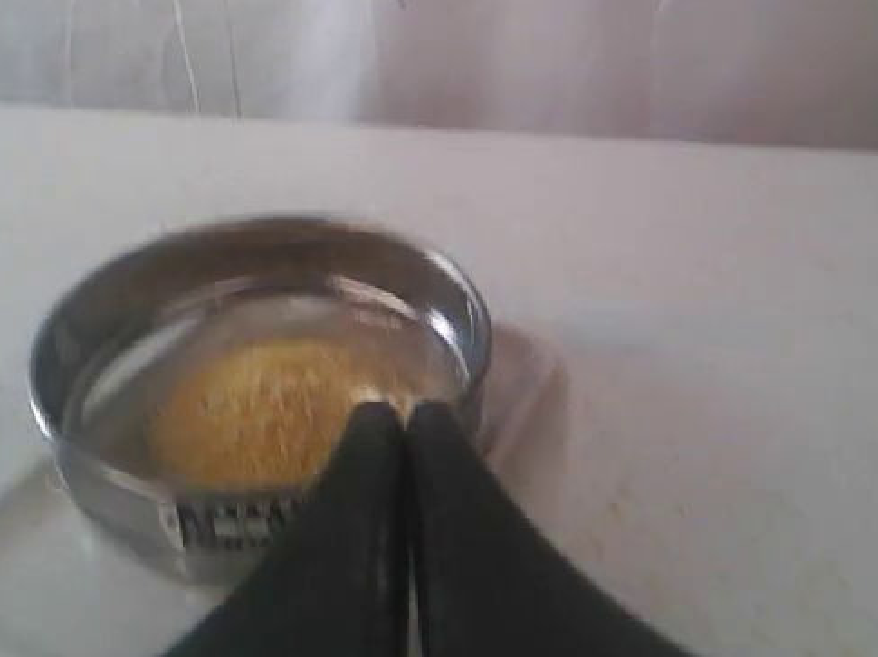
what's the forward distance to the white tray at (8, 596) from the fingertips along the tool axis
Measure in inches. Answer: 7.2 inches or so.
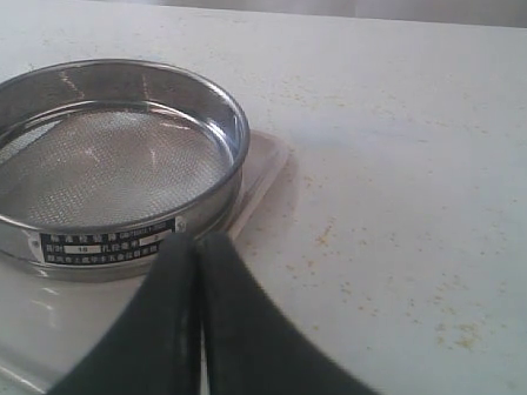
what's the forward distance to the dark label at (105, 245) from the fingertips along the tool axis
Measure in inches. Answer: 6.9 inches or so.
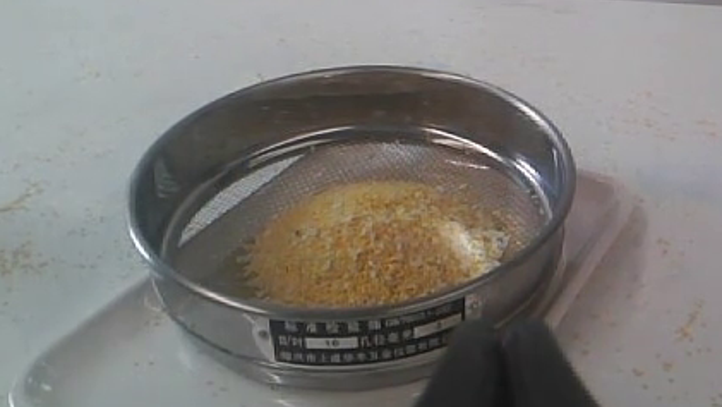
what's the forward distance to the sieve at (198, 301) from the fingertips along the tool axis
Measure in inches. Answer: 7.6 inches or so.
